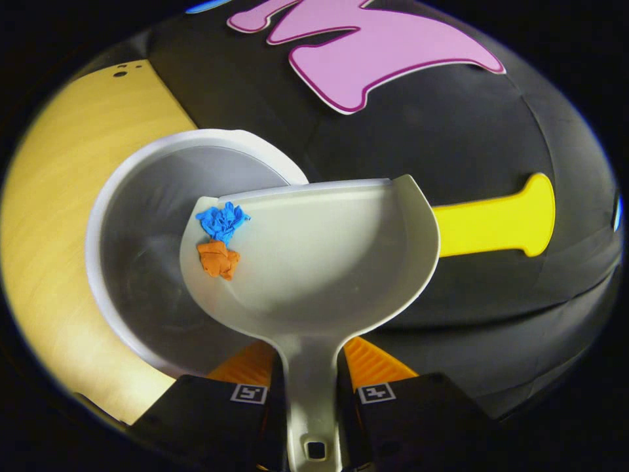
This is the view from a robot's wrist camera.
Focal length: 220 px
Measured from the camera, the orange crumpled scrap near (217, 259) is 0.160 meters away.
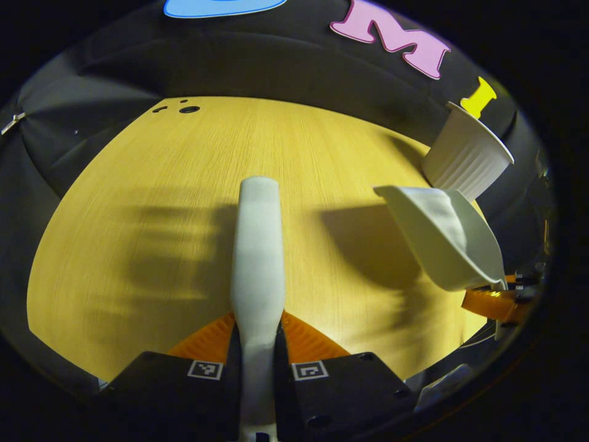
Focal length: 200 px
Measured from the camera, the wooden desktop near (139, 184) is 0.223 meters away.
